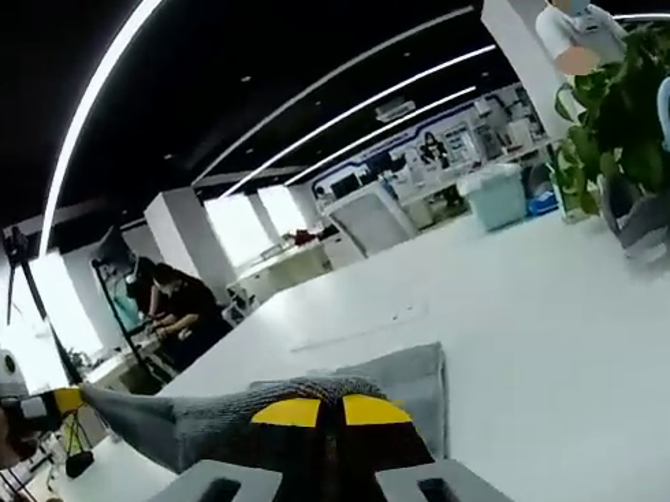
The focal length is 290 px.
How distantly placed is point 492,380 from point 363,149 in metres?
5.613

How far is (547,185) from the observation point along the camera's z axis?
55.6cm

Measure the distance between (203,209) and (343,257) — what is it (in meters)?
2.830

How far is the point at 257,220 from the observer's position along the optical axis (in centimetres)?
554.9

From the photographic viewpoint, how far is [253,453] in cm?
6.1

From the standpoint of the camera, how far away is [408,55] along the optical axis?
357.9 cm

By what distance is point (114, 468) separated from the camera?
300 mm

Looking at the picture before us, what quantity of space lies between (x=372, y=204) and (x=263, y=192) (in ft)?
14.677

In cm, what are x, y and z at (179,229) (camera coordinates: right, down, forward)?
(-231.7, -35.1, 389.6)

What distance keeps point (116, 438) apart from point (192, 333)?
1.869m

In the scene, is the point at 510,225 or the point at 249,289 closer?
the point at 510,225

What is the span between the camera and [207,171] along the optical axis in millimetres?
4280

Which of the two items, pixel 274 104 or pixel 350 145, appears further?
pixel 350 145

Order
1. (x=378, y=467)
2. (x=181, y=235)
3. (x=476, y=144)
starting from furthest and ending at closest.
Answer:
(x=181, y=235) → (x=476, y=144) → (x=378, y=467)

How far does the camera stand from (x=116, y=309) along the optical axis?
1495 mm

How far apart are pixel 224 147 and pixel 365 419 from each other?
4.498 meters

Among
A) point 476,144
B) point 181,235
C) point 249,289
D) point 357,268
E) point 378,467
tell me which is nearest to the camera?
point 378,467

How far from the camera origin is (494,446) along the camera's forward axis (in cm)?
16.5

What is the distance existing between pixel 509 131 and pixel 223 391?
350.1cm

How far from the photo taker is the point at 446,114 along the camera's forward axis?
5.559 meters

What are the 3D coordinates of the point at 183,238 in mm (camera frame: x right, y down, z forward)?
(-2246, -204, 3906)

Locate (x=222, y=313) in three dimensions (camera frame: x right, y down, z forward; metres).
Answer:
(-0.960, 0.532, 2.299)

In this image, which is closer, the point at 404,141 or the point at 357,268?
the point at 357,268
